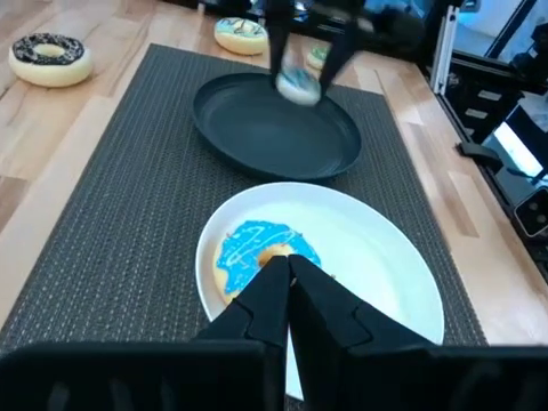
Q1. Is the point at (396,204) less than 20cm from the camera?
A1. no

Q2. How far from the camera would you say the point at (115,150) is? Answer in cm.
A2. Close to 35.4cm.

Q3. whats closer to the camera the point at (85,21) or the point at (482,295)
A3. Pretty sure it's the point at (482,295).

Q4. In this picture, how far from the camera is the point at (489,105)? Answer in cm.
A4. The depth is 78.3cm.

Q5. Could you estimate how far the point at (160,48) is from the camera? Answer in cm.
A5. The depth is 51.8cm.

